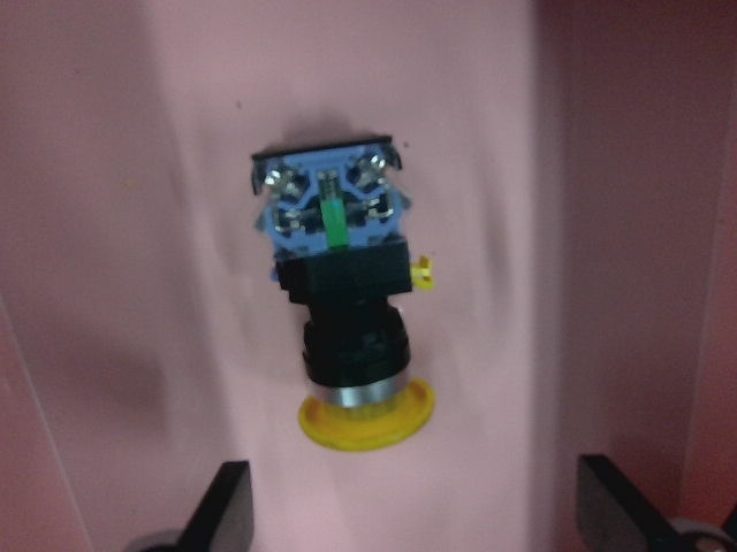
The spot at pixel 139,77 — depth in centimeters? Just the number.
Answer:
13.6
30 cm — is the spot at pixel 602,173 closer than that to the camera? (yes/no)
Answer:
Yes.
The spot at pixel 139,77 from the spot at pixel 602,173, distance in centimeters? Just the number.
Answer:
13.1
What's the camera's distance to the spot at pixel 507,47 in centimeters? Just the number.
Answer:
14.4
